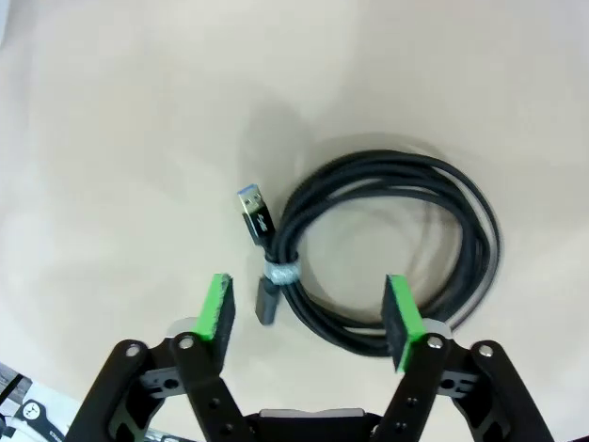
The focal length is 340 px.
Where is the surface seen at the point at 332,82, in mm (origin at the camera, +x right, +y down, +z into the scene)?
(19, -71, 164)

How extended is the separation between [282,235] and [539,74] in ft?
0.58

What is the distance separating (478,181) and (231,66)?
152mm

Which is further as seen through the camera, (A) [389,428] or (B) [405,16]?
(B) [405,16]

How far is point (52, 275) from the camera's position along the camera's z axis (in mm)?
235

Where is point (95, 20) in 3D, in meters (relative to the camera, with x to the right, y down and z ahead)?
(-0.120, -0.122, 0.155)

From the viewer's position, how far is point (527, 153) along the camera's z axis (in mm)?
167

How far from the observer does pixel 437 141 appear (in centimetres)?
17.1

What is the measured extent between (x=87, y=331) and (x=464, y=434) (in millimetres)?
389

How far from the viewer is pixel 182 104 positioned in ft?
0.57

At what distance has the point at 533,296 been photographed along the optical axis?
206 mm

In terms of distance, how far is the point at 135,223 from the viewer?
0.679 feet

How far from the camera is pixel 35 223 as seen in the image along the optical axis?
0.708 feet

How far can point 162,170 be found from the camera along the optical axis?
191 mm

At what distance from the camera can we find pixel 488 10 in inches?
5.42

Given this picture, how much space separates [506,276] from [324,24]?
0.20 meters

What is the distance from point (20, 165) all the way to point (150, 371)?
216 millimetres

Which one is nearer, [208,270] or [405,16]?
[405,16]

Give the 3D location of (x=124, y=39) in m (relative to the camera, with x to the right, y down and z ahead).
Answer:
(-0.098, -0.105, 0.160)

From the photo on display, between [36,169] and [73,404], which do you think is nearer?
[36,169]

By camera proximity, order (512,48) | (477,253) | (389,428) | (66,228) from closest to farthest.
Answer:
(389,428), (512,48), (477,253), (66,228)

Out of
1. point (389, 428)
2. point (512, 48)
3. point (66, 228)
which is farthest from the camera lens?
point (66, 228)

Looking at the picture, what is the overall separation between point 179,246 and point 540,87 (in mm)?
245
